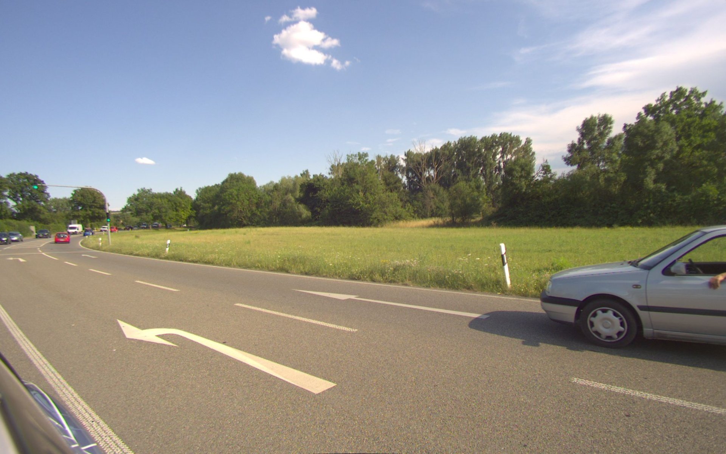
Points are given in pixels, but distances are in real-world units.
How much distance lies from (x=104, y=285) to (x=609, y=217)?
1551 inches

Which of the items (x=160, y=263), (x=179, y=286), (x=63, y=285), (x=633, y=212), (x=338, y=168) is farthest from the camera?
(x=338, y=168)

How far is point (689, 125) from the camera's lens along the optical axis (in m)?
41.0

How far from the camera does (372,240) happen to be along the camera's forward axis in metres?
26.3

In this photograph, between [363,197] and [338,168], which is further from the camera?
[338,168]

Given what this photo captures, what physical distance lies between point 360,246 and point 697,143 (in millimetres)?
41048

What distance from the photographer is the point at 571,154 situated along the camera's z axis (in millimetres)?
42473

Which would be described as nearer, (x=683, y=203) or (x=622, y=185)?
(x=683, y=203)

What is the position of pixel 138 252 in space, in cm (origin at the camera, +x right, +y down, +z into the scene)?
(-1465, 171, 2522)

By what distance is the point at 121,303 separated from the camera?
818cm

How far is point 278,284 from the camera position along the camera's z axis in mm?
10447

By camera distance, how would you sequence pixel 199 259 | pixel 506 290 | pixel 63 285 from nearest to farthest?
pixel 506 290
pixel 63 285
pixel 199 259

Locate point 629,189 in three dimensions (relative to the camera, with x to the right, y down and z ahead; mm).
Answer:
(25202, -3256, 34921)

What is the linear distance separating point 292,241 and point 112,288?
1646 centimetres

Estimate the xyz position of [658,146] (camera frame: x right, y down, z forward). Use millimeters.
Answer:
(26304, -6692, 32918)

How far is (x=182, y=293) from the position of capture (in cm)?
919

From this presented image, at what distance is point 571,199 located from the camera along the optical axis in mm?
38392

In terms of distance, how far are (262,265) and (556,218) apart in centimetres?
3482

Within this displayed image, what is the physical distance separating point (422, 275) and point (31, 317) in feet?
27.3

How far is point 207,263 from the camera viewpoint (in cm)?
1724

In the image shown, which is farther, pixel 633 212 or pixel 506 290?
pixel 633 212

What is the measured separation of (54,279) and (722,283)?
16725 mm

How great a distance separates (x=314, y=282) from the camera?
34.5 feet
